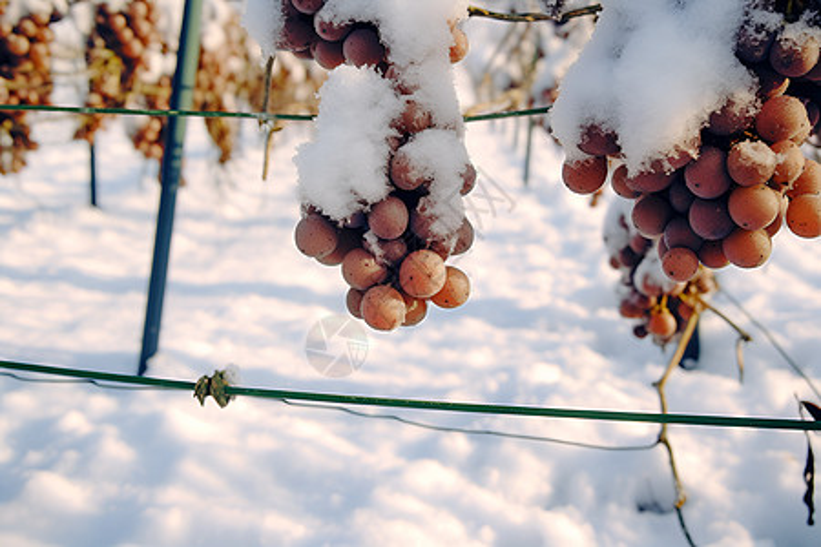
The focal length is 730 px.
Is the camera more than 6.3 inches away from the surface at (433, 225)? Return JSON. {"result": true}
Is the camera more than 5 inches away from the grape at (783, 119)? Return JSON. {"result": true}
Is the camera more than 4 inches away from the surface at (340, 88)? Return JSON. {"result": true}
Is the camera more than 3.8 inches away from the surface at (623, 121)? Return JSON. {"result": true}
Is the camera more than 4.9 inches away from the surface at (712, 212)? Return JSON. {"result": true}
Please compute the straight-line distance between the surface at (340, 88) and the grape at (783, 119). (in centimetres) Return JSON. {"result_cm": 13.0}
